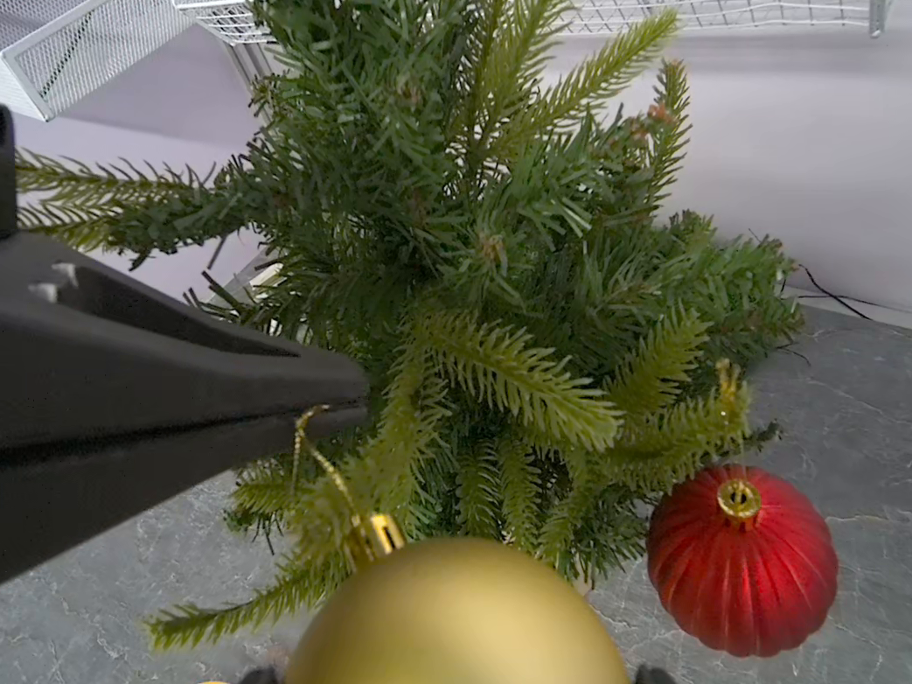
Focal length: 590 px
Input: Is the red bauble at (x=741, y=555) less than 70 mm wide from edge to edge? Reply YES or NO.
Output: YES
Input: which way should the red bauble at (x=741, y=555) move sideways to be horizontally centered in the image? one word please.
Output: Left
